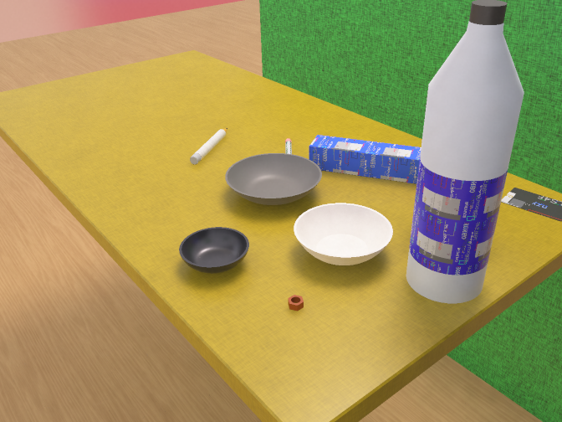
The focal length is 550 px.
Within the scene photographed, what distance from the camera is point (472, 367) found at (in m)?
1.434

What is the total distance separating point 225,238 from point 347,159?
263mm

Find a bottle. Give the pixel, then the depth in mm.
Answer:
[464, 160], 527 mm

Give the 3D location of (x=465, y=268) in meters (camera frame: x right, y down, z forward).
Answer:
(0.198, 0.061, 0.592)

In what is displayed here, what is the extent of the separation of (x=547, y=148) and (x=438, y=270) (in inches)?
23.91

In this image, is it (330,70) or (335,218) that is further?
(330,70)

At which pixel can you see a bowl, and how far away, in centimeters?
(343, 233), 73.3 centimeters

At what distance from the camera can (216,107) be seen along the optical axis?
3.774 feet

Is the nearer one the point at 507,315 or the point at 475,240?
the point at 475,240

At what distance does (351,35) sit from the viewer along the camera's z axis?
1.370 meters

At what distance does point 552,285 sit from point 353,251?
67.5cm

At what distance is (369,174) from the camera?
87.1 centimetres

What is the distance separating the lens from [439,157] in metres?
0.541

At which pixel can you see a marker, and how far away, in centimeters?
(207, 146), 95.4 centimeters

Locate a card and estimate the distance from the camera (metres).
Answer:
[538, 203], 0.792 metres

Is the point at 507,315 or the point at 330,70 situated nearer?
the point at 507,315

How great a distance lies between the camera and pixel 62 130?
1.067 m

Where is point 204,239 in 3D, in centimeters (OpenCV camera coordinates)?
(-9.8, 3.7, 71.2)

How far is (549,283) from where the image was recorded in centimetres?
116.4

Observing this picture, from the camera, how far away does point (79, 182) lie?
88.4cm

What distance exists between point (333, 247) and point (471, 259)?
7.14 inches
